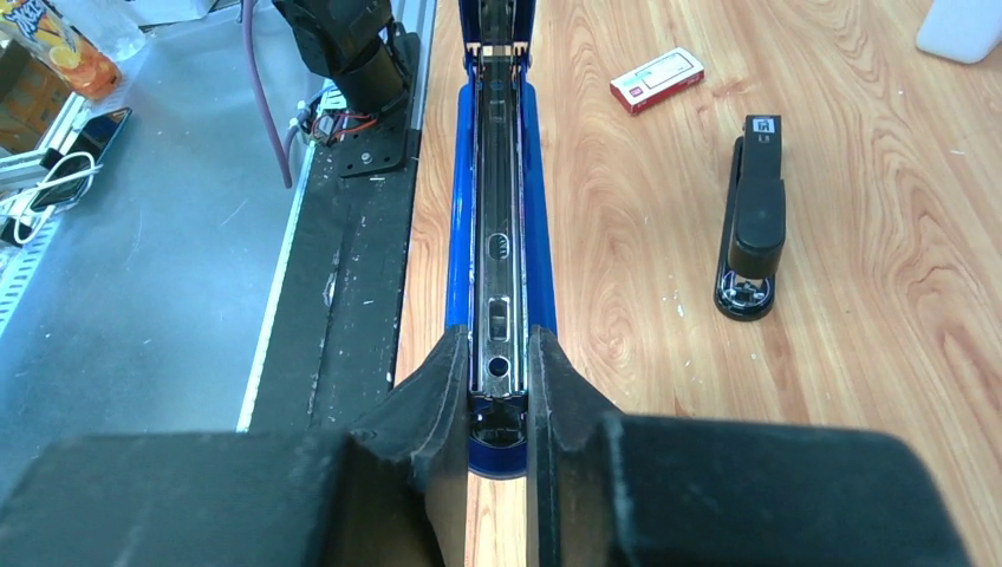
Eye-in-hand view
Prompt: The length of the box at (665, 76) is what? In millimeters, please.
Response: 74 mm

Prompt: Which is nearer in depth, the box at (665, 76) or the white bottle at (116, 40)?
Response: the box

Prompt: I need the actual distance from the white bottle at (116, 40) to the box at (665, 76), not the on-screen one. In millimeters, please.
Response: 807 mm

